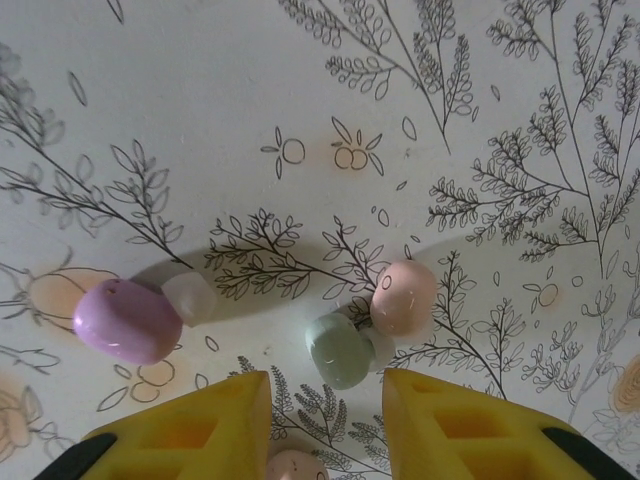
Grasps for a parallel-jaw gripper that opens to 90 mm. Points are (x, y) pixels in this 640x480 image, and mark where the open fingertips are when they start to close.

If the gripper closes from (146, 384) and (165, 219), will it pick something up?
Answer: Yes

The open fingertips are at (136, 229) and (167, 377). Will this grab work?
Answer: Yes

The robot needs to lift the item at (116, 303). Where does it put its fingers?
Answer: [[146, 225], [163, 382]]

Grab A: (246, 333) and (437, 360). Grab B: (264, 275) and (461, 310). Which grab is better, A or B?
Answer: B

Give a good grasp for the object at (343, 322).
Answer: [[244, 295], [458, 324]]

